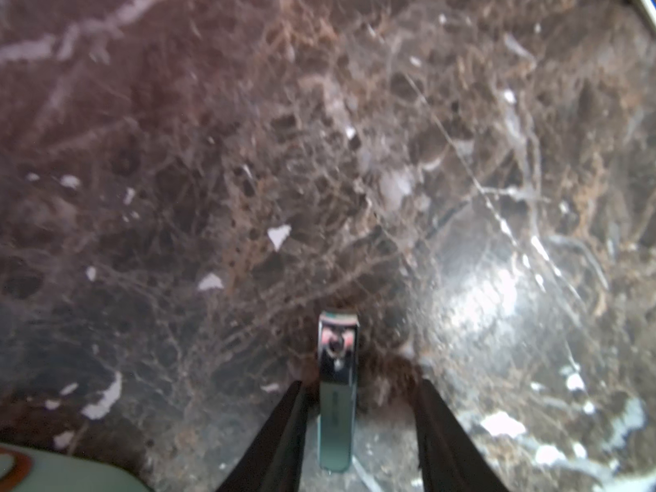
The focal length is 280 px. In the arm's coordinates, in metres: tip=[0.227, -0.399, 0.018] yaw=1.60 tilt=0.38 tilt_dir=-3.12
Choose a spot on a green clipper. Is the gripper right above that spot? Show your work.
Green clipper: at (336, 392)
Spot straight below the gripper: (358, 394)
Gap right in the image ≈ -0.008 m
Gap up in the image ≈ 0.005 m
Image right, in the arm's axes = (cos(yaw), sin(yaw)) = (cos(1.60), sin(1.60)) = (-0.029, 1.000)
Image up, in the arm's axes = (-sin(yaw), cos(yaw)) = (-1.000, -0.029)
Move = gap right × image right + gap up × image up = -0.008 × (-0.029, 1.000) + 0.005 × (-1.000, -0.029) = (-0.005, -0.008) m
New position = tip + move = (0.227, -0.399) + (-0.005, -0.008) = (0.222, -0.407) m
Distance to move = √((-0.005)² + (-0.008)²) = 0.009 m
Lined up (within 0.02 m)? 0.009 < 0.02, so yes
